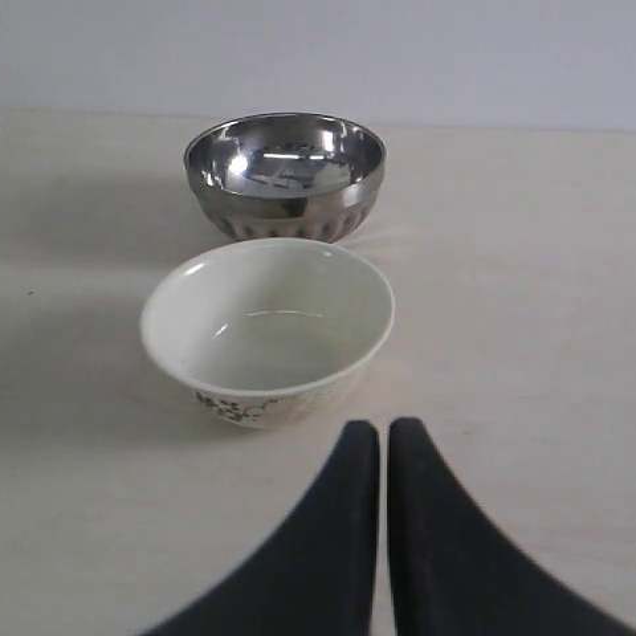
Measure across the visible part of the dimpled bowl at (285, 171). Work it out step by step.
Physical size ≈ 12.9 cm
Edges: (187, 174), (383, 179)
Size in pixels = √((383 - 187)² + (179 - 174)²) = 196 px
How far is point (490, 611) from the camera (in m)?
0.062
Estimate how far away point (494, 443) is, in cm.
33.9
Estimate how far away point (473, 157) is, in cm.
61.1
